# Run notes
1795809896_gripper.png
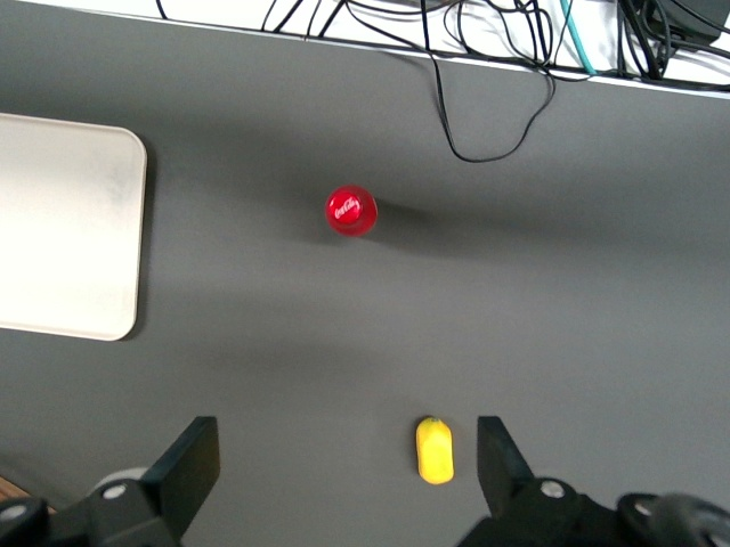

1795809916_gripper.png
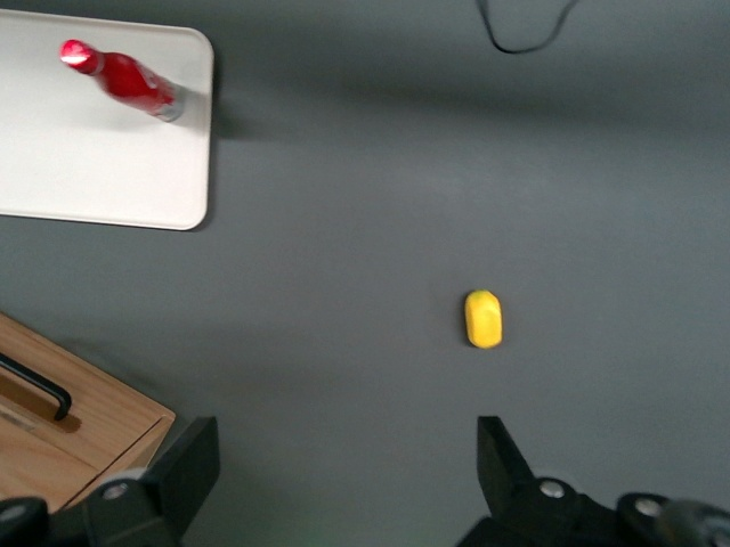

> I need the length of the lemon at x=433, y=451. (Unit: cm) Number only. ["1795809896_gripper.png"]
8.1
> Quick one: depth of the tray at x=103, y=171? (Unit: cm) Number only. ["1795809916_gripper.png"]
60.6
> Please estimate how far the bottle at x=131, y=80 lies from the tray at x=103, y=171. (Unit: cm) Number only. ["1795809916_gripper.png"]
18.2
